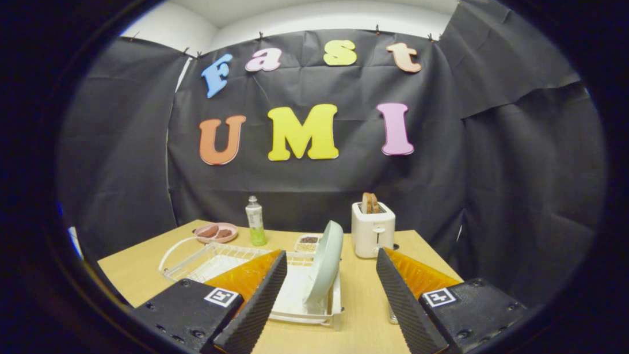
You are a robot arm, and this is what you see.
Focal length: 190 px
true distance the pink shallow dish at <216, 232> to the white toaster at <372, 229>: 0.654 metres
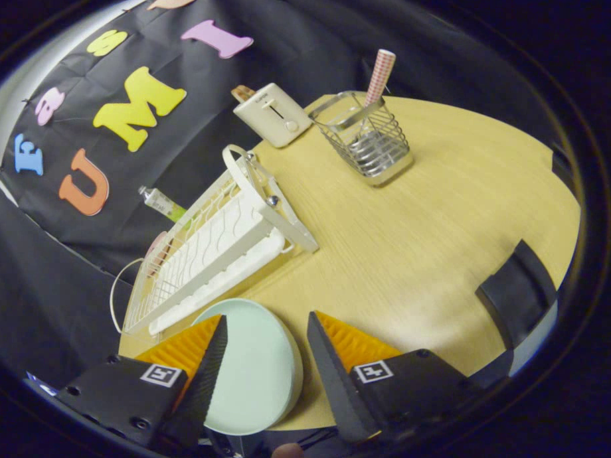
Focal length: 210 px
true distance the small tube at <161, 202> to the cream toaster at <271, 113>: 0.425 metres
